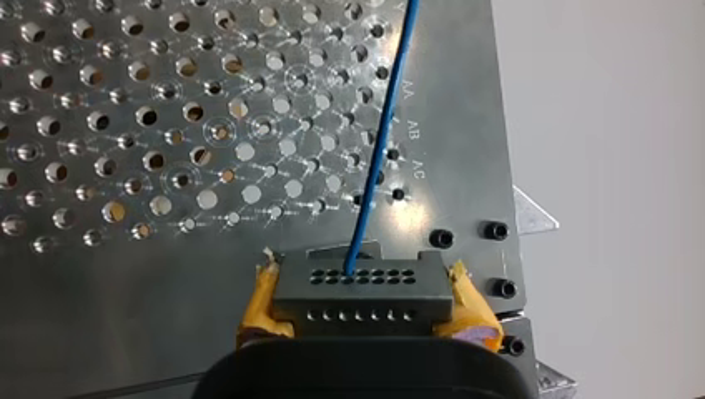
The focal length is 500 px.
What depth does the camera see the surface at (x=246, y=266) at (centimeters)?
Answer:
23.3 cm
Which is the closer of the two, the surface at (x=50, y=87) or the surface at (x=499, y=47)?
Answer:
the surface at (x=50, y=87)
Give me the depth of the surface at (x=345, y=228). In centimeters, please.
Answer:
24.2 cm
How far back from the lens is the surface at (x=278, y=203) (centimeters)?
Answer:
23.5 cm
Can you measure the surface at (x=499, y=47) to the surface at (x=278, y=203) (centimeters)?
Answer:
14.4 cm
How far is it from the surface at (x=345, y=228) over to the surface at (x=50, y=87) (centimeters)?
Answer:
14.2 cm
